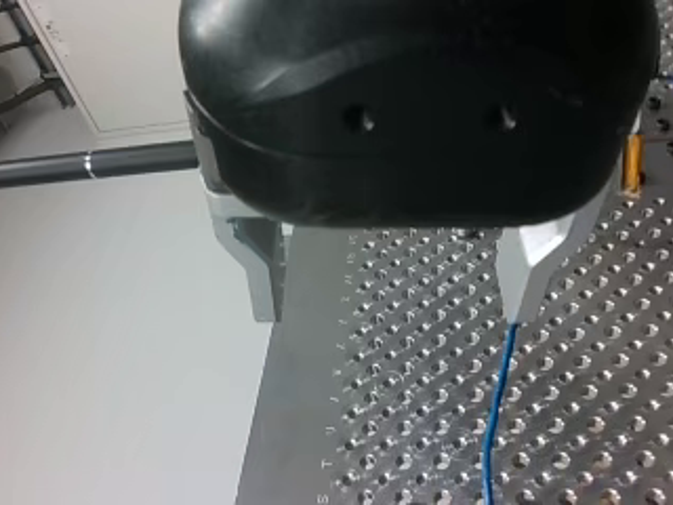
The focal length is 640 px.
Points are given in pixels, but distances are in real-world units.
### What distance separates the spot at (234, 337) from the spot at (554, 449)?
The distance is about 3.5 ft.

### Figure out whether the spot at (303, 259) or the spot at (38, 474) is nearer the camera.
That would be the spot at (303, 259).

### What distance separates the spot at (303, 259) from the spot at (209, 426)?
Around 2.7 ft, point to point.

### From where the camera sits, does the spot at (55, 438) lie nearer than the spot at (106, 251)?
Yep.

